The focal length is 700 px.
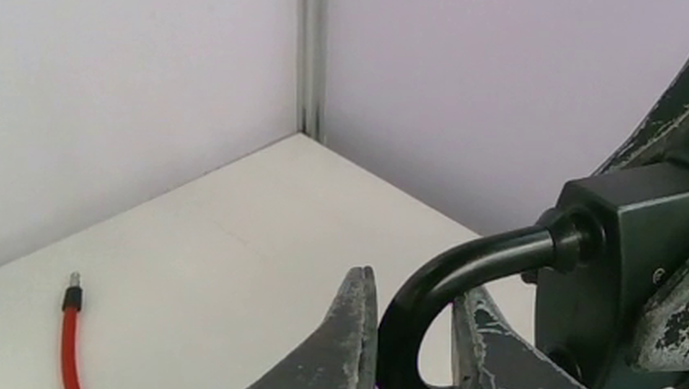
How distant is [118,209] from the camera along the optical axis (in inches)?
35.00

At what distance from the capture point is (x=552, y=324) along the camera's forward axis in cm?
14.1

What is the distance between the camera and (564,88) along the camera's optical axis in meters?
0.766

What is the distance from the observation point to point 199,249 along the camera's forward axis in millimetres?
819

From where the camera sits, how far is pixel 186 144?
0.920 metres

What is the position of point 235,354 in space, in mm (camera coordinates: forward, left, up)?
(699, 103, -156)

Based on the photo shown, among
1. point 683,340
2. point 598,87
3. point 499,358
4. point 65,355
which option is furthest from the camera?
point 598,87

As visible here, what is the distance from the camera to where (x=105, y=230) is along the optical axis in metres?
0.841

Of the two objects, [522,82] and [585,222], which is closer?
[585,222]

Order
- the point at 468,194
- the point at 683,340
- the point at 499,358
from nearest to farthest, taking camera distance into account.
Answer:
the point at 499,358 < the point at 683,340 < the point at 468,194

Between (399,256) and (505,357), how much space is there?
0.729m

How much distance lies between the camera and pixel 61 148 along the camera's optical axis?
80.1 cm

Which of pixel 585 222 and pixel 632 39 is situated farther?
pixel 632 39

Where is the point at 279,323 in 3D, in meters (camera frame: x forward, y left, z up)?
(0.731, 0.064, -0.132)

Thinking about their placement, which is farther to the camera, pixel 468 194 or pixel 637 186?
pixel 468 194

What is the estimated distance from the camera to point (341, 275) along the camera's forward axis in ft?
2.591

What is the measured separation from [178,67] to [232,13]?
9.5 cm

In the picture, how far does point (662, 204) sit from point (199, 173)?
2.862 feet

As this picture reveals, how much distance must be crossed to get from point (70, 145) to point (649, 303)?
774 millimetres

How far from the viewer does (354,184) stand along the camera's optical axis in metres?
0.930

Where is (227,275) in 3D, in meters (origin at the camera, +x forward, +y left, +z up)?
(0.787, 0.125, -0.089)

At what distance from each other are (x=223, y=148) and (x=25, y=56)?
296mm

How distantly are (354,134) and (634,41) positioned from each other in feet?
1.521
